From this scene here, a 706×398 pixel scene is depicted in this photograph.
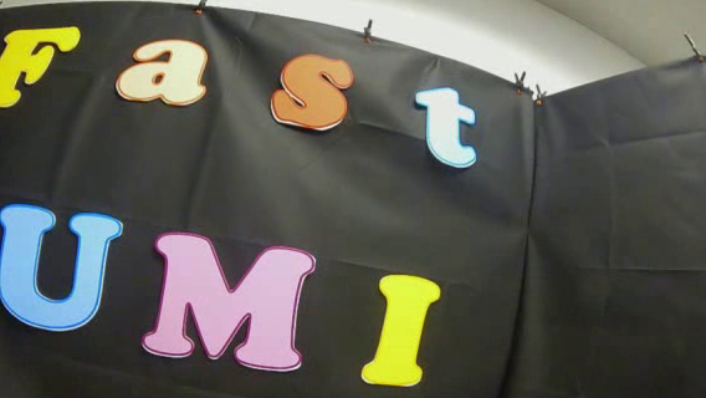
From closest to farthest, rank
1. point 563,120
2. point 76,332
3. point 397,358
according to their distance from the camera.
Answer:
1. point 76,332
2. point 397,358
3. point 563,120

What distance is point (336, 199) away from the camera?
1065 millimetres

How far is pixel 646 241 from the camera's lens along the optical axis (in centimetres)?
89.9

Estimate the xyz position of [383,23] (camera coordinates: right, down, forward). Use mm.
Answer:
(144, -855, 1562)

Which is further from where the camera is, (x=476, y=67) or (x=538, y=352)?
(x=476, y=67)

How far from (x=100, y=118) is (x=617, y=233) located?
4.885 feet

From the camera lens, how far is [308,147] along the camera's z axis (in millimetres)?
1106

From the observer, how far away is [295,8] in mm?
1516

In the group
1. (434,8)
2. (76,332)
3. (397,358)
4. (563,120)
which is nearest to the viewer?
(76,332)

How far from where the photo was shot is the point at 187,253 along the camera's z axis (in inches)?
35.38

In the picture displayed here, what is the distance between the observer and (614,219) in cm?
101.9

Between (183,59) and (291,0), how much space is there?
82.2cm

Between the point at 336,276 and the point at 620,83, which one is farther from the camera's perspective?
the point at 620,83

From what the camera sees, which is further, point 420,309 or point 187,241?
point 420,309

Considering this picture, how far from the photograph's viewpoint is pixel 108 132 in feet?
2.991

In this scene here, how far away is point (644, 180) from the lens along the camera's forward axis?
98.5cm

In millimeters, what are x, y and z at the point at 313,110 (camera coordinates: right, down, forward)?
(-111, -302, 1164)

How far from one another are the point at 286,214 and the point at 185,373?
51.6 cm

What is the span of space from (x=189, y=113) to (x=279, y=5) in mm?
857

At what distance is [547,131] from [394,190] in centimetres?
74.3

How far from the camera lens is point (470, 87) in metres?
1.410

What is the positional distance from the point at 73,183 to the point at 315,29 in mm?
982

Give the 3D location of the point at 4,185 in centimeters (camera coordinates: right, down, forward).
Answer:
(-87.7, -8.2, 73.9)
